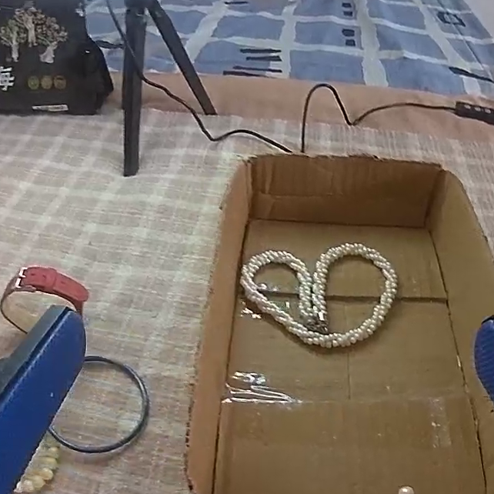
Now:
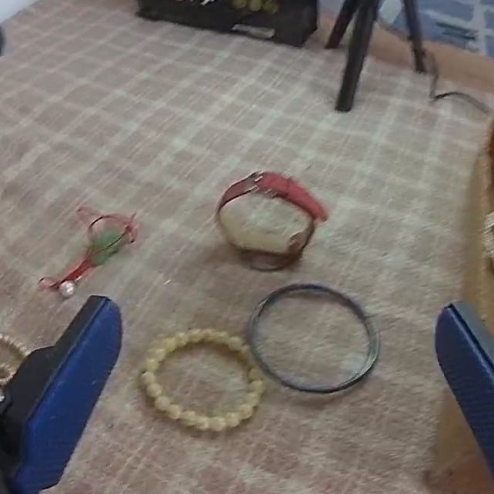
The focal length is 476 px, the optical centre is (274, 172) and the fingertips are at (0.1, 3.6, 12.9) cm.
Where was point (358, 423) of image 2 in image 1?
[138, 474]
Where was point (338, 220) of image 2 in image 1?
[114, 290]
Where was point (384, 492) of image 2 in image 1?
out of view
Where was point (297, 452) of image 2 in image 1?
out of view
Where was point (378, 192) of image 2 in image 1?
[153, 254]
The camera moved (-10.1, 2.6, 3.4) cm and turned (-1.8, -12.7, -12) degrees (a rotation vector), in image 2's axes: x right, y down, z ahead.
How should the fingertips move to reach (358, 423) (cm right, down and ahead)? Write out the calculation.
Match in image 1: (138, 474)
Lens distortion: too large to triangulate
Depth by eye ~ 21.0 cm
Right of the camera ~ 4.2 cm
Down from the camera ~ 12.5 cm
From the fingertips = (right, down, depth) - fingertips = (4.2, 12.5, 21.0) - (0.1, 3.6, 12.9) = (4.1, 8.9, 8.1) cm
Is that point where the fingertips would close? no
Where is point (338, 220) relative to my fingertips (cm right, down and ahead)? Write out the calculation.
Match in image 1: (114, 290)
Lens distortion: too large to triangulate
Depth by eye ~ 32.2 cm
Right of the camera = (x - centre x) * depth / focal length = (338 - 274) * 32.2 / 476 = 4.3 cm
Down from the camera = (y - centre y) * depth / focal length = (220 - 172) * 32.2 / 476 = 3.2 cm
From the fingertips = (right, down, depth) - fingertips = (4.3, 3.2, 32.2) - (0.1, 3.6, 12.9) = (4.2, -0.4, 19.3) cm
Is that point where the fingertips would close? no
